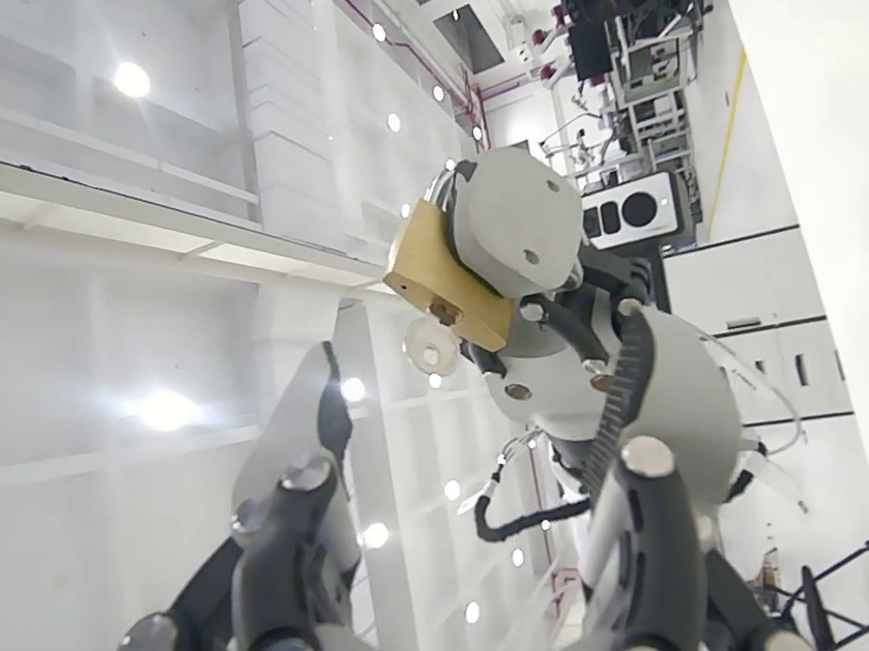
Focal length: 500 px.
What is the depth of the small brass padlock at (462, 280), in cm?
22.5
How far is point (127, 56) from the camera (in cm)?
355.9
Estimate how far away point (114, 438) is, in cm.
299.4
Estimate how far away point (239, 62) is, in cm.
428.3
